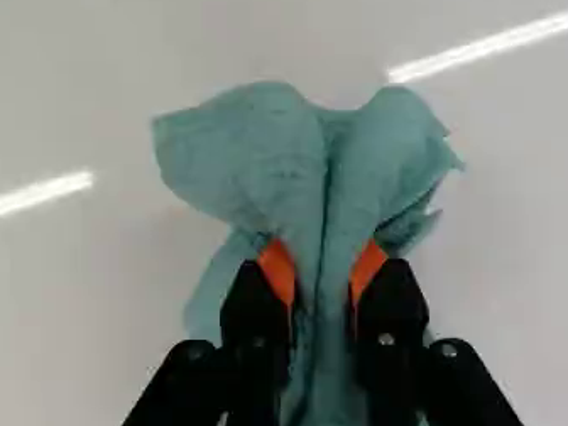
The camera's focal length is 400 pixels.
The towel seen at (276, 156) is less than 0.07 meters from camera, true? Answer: No
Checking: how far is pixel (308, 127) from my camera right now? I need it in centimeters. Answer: The camera is 15.0 centimeters from pixel (308, 127).
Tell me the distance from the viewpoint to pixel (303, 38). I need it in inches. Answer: Close to 11.9 inches.
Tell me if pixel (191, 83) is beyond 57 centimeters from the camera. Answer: No
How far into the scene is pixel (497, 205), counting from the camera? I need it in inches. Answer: Estimated at 10.5 inches.
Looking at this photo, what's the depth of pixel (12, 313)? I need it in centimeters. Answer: It's 28.5 centimeters away.
